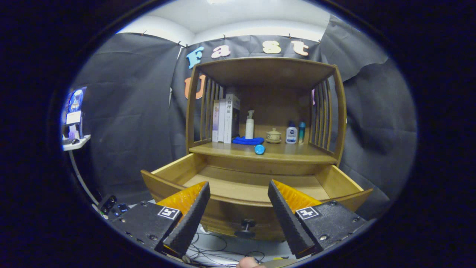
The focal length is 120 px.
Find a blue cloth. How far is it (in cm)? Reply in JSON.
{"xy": [248, 142], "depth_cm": 56.8}
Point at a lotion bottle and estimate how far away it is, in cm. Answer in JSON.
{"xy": [250, 121], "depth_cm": 65.4}
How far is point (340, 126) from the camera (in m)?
0.29
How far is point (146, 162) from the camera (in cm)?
73.8
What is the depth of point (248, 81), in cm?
58.4
